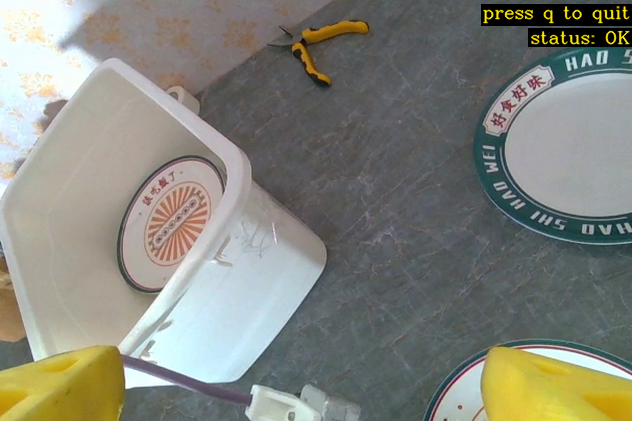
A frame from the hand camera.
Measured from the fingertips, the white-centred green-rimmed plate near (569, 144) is 345 millimeters away.
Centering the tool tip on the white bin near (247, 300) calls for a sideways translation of 46 millimeters to the left.
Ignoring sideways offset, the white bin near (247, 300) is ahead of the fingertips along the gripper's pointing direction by 206 millimeters.
